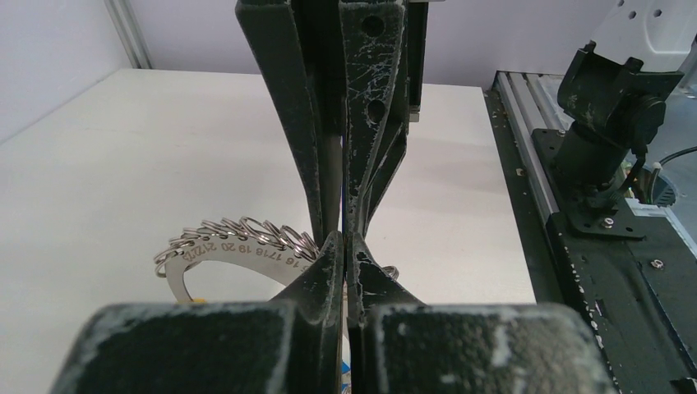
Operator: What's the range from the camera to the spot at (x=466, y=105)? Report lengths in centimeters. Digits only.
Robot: 57.8
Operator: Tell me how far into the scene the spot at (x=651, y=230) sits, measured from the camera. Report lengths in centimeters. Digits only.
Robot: 36.4
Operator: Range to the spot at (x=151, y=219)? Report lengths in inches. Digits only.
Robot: 15.3
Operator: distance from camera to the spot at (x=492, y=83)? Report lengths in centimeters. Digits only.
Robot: 67.9
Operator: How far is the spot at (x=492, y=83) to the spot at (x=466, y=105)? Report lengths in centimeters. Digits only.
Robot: 14.9
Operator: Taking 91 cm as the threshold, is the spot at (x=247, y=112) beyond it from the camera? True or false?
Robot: False.
